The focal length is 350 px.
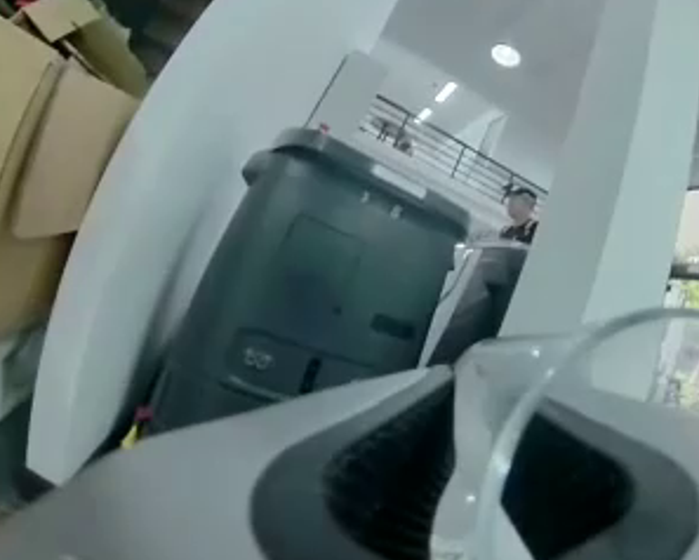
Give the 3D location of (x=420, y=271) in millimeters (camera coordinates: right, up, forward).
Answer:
(162, 17, 833)

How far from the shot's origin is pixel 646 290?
510 millimetres

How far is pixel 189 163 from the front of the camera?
29.15 inches

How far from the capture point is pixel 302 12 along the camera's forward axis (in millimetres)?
803

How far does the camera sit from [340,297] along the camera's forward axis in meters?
0.80

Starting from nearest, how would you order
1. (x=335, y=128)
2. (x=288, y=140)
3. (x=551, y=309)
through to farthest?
(x=551, y=309), (x=288, y=140), (x=335, y=128)

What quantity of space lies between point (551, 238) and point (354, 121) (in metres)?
1.51

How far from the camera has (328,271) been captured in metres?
0.78

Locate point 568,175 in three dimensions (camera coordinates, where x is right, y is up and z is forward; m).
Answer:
(0.482, 0.224, 0.667)

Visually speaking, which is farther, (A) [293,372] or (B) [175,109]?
(A) [293,372]

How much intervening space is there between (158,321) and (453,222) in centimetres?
84.5

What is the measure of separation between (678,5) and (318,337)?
119.4 centimetres

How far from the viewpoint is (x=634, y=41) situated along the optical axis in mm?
510

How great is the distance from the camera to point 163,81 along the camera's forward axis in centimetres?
60.4

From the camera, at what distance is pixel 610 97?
22.38 inches

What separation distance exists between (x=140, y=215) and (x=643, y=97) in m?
0.99
